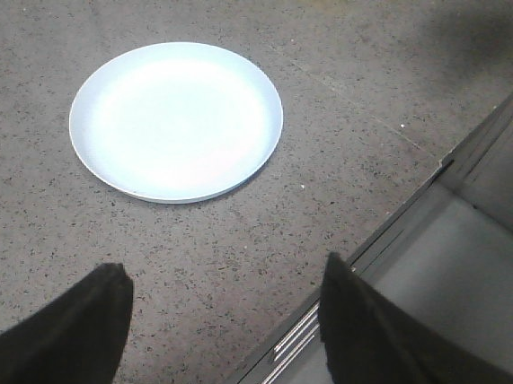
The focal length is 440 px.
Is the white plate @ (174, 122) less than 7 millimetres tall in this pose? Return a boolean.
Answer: false
